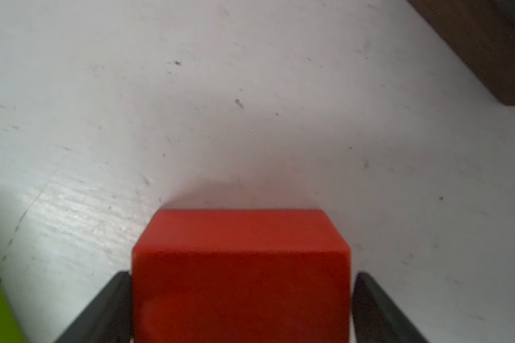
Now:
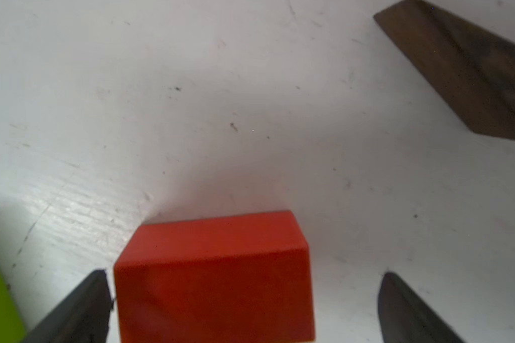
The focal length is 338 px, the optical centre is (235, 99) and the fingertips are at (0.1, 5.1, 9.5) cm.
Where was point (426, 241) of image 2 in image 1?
[451, 226]
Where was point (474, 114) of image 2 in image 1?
[506, 82]
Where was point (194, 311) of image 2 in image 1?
[216, 309]
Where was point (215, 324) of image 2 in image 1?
[238, 326]
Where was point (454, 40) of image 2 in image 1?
out of view
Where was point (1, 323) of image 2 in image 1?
out of view
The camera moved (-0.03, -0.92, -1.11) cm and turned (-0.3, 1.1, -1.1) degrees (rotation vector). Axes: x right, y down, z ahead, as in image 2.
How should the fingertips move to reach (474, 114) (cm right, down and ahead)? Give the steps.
Same point in image 1: (506, 82)
Lens distortion: small
Corrected for the turn = (506, 82) rotated by (0.3, -1.1, 1.1) degrees = (496, 86)
Parallax in y = 86 - 114 = -28 px
Pixels from centre = 86 - 99 = -13 px
Depth = (focal length · move down - pixels from centre · move ahead) / parallax = (338 · (-0.92) - (-13) · (-1.11)) / (-28) = (-310.96 - 14.43) / (-28) = -325.39 / (-28) = 11.6 cm
Right of the camera = (x - centre x) · depth / focal length = (474 - 235) · 11.6 / 338 = 8.2 cm
Down from the camera = (y - centre y) · depth / focal length = (114 - 99) · 11.6 / 338 = 0.5 cm
Offset = (right, down, depth) - fingertips = (8.2, 0.5, 11.6) - (0.1, 5.1, 9.5) = (8.1, -4.6, 2.1) cm
Is that point where the fingertips would close? no
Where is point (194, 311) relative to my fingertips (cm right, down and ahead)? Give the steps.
Same point in image 1: (216, 309)
Lens distortion: small, but non-square pixels can throw off triangulation
Depth ≈ 9.6 cm
Right of the camera ≈ -1.2 cm
Down from the camera ≈ 5.6 cm
Offset = (right, down, depth) - fingertips = (-1.2, 5.6, 9.6) - (0.1, 5.1, 9.5) = (-1.3, 0.5, 0.1) cm
Is that point where the fingertips would close? yes
